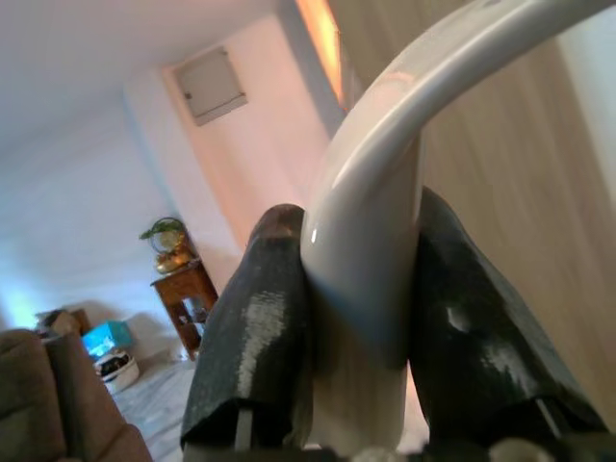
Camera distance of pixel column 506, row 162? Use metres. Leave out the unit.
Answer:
0.896
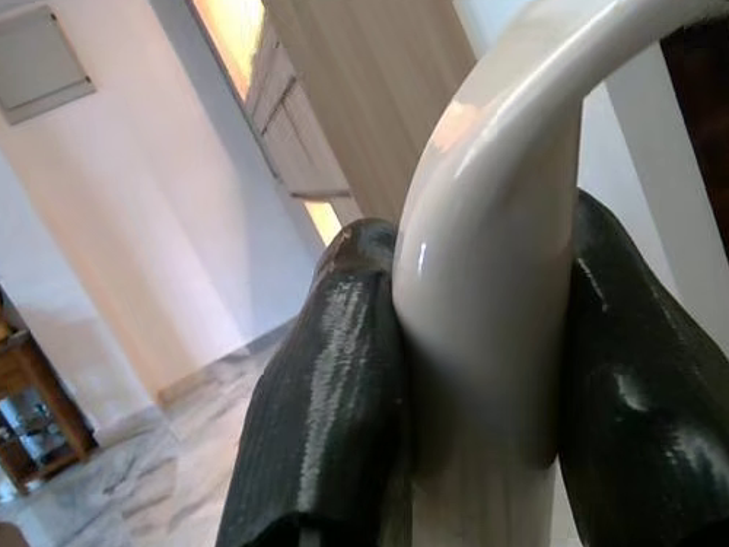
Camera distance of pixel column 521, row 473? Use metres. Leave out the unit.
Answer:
0.075
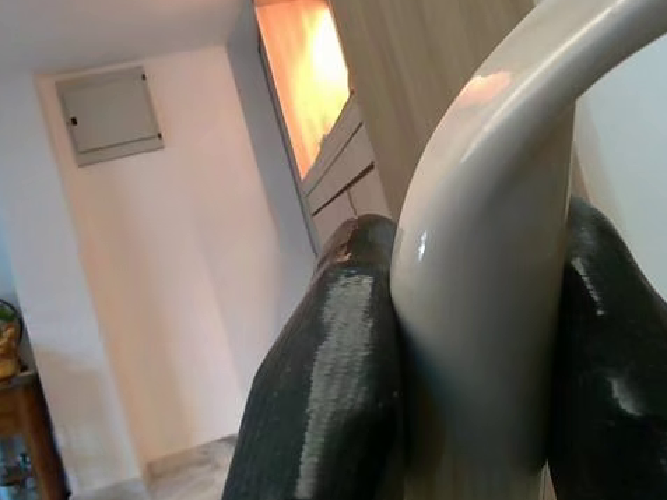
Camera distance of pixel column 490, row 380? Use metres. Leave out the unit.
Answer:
0.066
